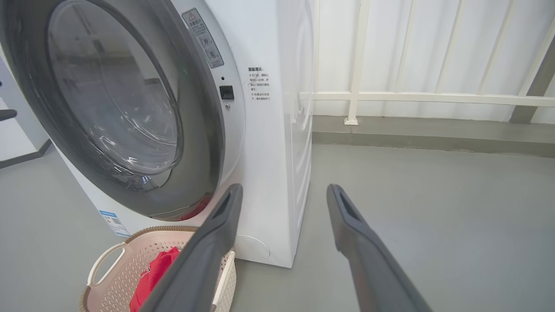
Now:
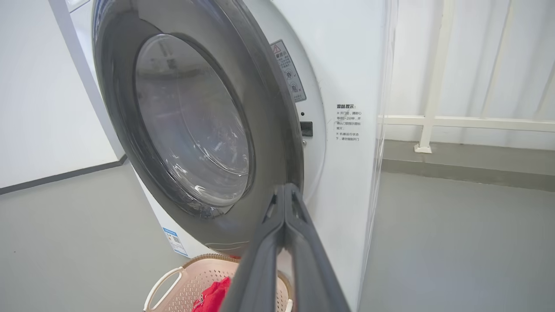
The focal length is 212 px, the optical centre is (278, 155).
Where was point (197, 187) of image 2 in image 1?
[129, 159]
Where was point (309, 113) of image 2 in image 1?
[228, 78]
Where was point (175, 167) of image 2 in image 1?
[102, 139]
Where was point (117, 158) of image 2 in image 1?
[35, 149]
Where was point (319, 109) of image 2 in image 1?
[235, 73]
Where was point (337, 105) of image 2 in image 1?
[248, 69]
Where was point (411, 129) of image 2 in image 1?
[342, 105]
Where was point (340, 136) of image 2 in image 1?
[254, 96]
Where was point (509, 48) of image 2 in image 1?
[416, 30]
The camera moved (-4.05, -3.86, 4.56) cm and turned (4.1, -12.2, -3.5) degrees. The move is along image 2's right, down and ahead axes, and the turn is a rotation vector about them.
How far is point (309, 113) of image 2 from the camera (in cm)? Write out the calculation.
Match in image 1: (228, 78)
Lens distortion: small
With the camera's turn undone = (228, 78) rotated by (-4.1, 12.2, 3.5) degrees = (279, 95)
Shift in x = 279 - 309 = -30 px
Pixels from centre = 279 - 278 = 1 px
Depth = (focal length * move right - pixels from centre * move ahead) / shift = (212 * (-4.05) - 1 * 4.56) / (-30) = (-858.6 - 4.56) / (-30) = -863.16 / (-30) = 28.8 cm
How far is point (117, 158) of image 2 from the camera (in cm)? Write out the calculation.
Match in image 1: (35, 149)
Lens distortion: too large to triangulate
Estimated depth ≈ 135.3 cm
